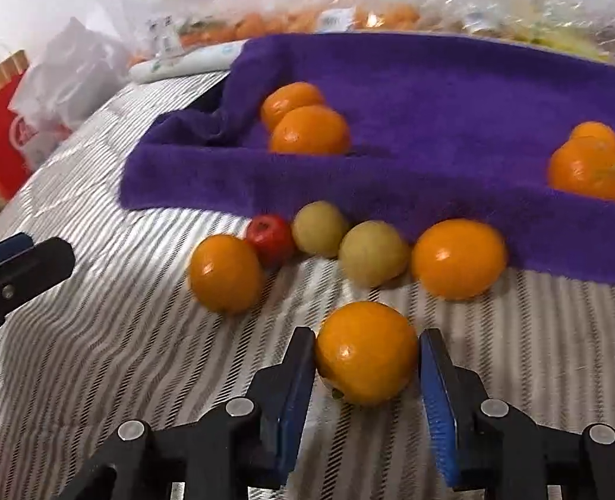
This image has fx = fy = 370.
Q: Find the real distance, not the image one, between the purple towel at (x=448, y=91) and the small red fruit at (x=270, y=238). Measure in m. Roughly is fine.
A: Around 0.19 meters, point to point.
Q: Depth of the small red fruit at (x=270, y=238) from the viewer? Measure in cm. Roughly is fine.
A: Close to 16 centimeters.
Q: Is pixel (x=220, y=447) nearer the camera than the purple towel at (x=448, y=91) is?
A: Yes
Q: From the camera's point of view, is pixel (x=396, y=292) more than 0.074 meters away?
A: Yes
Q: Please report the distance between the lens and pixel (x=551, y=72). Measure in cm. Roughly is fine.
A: Looks like 23 centimeters.
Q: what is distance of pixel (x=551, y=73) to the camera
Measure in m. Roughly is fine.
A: 0.23 meters from the camera.
